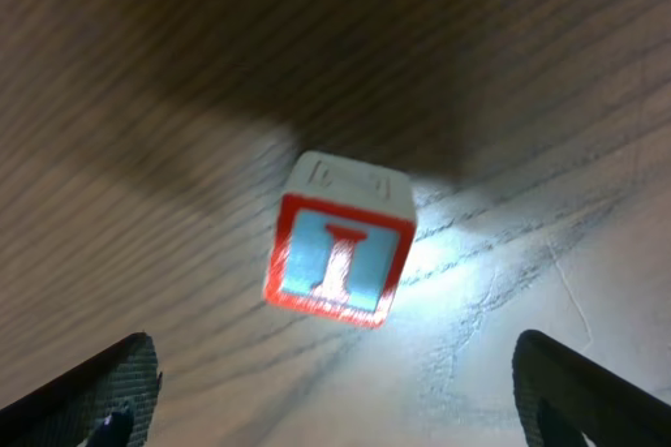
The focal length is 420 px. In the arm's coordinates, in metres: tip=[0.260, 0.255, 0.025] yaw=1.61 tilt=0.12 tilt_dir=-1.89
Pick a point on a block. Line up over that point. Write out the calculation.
Block: pixel (347, 224)
Spot straight below the gripper: (344, 275)
Offset right in the image ≈ 0.003 m
Offset up in the image ≈ 0.033 m
Image right, in the arm's axes = (cos(yaw), sin(yaw)) = (cos(1.61), sin(1.61)) = (-0.039, 0.999)
Image up, in the arm's axes = (-sin(yaw), cos(yaw)) = (-0.999, -0.039)
Move = offset right × image right + offset up × image up = 0.003 × (-0.039, 0.999) + 0.033 × (-0.999, -0.039) = (-0.033, 0.002) m
New position = tip + move = (0.260, 0.255) + (-0.033, 0.002) = (0.227, 0.257) m
Distance to move = √((-0.033)² + 0.002²) = 0.033 m
Lined up already (within 0.02 m)? 0.033 ≥ 0.02, so no
